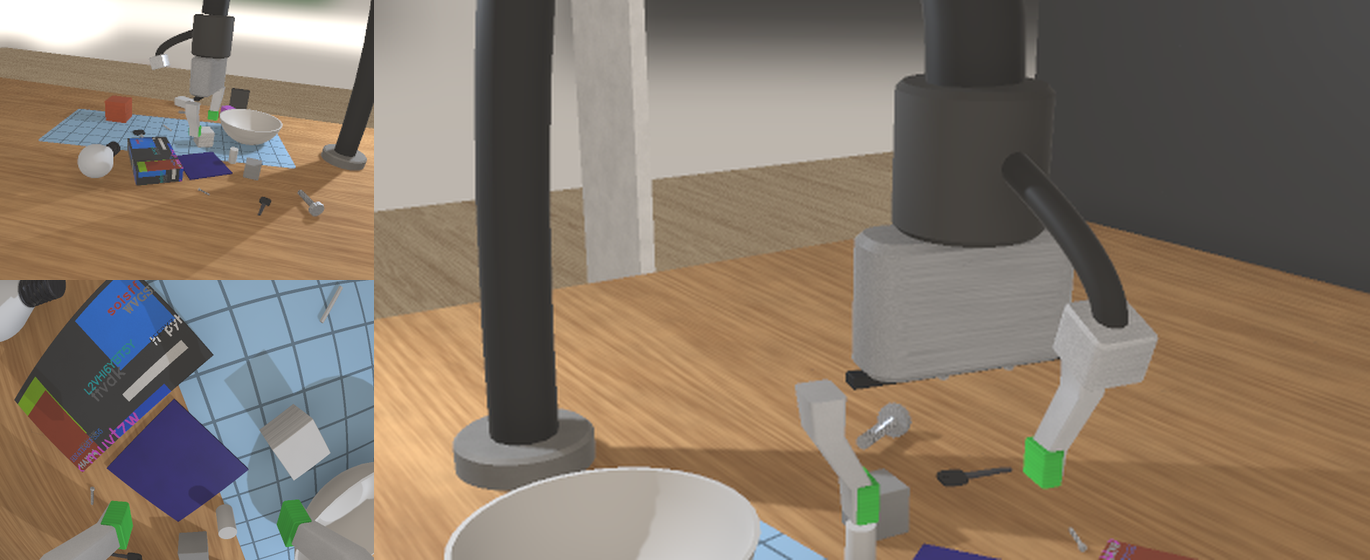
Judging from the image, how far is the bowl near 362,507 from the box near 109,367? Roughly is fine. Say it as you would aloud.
thirty centimetres

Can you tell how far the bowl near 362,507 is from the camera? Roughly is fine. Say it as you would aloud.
twenty-one centimetres

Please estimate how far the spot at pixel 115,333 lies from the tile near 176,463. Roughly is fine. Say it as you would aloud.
eleven centimetres

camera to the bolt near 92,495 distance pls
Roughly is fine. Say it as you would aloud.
twenty-one centimetres

